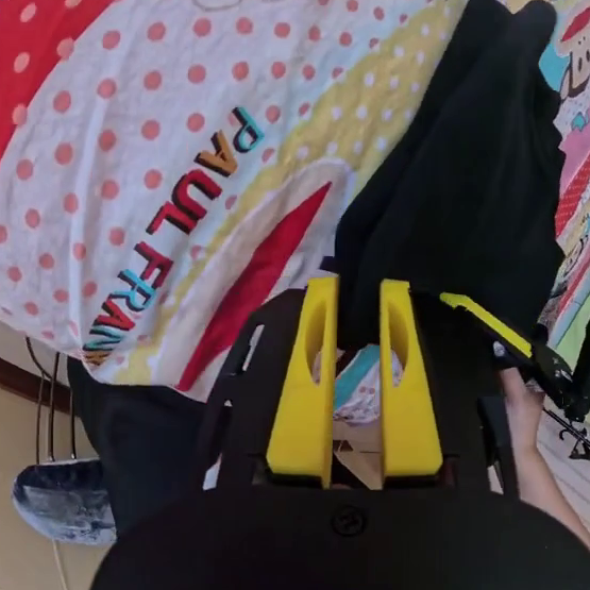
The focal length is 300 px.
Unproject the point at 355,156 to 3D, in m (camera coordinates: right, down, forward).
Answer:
(0.039, -0.095, 0.191)

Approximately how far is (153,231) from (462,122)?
0.768 ft

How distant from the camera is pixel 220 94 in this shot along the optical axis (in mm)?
131

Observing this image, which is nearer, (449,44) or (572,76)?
(449,44)

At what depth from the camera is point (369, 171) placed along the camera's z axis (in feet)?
0.66

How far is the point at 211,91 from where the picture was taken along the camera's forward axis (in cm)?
12.8

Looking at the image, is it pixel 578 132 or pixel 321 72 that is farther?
pixel 578 132

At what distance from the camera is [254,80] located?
0.13 m

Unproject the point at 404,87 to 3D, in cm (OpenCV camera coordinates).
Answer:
(7.0, -14.8, 17.3)

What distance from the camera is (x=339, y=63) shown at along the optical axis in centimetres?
14.8

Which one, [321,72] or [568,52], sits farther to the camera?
[568,52]

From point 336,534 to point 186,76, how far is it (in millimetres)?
175

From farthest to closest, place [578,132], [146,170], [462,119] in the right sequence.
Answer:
[578,132]
[462,119]
[146,170]

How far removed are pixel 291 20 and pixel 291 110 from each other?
5.2 cm

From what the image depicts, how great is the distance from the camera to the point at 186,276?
17.5cm

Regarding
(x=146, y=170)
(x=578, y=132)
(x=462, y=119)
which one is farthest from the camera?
(x=578, y=132)

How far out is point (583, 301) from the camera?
1.55 meters

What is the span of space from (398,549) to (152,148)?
0.17 meters

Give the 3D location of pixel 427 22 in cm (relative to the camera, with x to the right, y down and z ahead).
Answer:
(8.3, -19.7, 14.7)

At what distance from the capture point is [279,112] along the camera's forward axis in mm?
152

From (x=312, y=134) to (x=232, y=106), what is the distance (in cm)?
5.3

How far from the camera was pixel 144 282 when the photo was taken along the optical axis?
162 mm

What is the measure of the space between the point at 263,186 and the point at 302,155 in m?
0.03
